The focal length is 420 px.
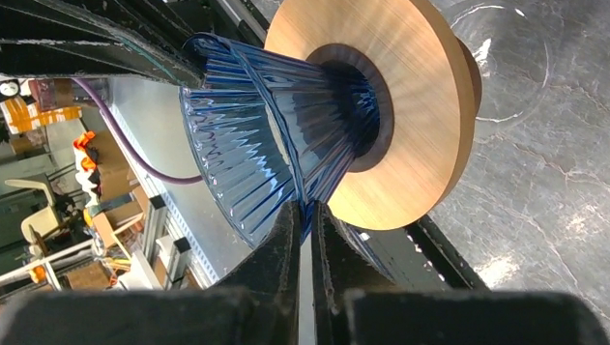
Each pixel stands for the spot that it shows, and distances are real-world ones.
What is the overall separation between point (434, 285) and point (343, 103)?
268 millimetres

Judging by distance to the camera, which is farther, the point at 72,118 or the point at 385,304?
the point at 72,118

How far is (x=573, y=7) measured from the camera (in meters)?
0.231

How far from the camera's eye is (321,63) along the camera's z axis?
7.57 inches

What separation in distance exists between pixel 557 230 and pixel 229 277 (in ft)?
0.902

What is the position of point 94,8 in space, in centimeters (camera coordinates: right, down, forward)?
(-6.8, -5.3, 13.4)

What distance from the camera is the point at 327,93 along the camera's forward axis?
17.0 centimetres

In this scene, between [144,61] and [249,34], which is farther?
[249,34]

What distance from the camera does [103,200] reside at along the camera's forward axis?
10.034 feet

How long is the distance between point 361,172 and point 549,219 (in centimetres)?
17.0

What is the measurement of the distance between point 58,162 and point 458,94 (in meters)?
6.172

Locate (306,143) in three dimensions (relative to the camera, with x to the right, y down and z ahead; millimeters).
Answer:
(1, -11, 153)

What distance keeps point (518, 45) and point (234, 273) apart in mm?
252

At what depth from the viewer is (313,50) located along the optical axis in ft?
0.636

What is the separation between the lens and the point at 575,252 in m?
0.277

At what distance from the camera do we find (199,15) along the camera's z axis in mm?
484

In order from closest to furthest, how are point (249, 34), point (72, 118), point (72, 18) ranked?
point (72, 18), point (249, 34), point (72, 118)

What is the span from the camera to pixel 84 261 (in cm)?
360.9

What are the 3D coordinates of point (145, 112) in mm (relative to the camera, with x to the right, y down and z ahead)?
(-304, -115, 796)

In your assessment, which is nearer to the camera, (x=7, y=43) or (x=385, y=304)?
(x=385, y=304)

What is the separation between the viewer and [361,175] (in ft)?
0.648

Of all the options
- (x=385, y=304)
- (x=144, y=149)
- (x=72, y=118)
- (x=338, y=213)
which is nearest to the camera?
(x=385, y=304)

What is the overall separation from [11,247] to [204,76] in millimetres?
6175
